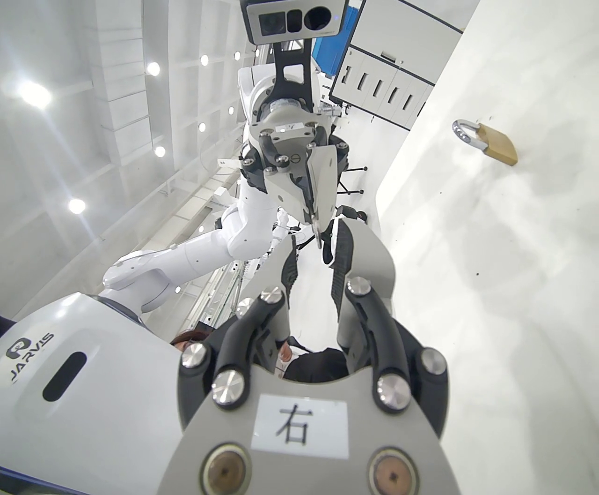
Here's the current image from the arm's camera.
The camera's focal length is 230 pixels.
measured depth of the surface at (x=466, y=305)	8.3 inches
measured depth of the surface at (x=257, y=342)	2.9 inches
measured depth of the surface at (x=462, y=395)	7.3 inches
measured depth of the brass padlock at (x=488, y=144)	7.8 inches
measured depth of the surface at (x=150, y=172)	174.3 inches
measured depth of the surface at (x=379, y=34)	63.2 inches
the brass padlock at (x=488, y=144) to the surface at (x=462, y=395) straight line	8.9 inches
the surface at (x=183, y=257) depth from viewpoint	19.3 inches
